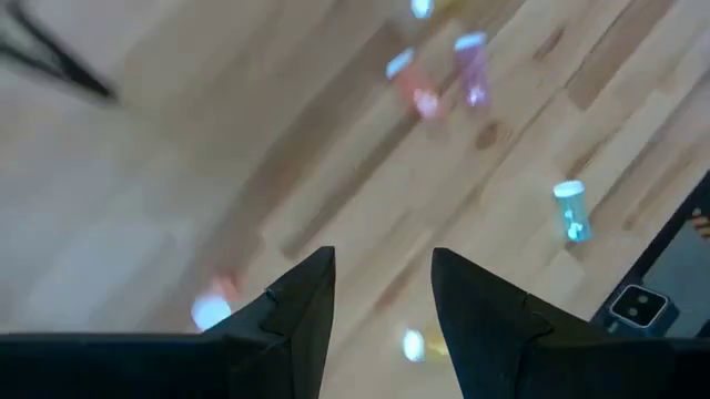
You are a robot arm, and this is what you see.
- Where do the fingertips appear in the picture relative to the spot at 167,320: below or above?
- The fingertips appear above the spot at 167,320 in the picture.
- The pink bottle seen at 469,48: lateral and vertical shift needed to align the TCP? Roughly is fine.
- The in-plane displacement between the gripper axis and the pink bottle seen at 469,48 amounts to 10 centimeters to the right and 8 centimeters up.
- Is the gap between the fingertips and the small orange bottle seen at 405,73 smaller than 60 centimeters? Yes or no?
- yes
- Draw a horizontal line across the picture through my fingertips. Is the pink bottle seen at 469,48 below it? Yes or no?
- No.
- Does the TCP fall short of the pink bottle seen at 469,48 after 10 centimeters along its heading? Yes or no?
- yes
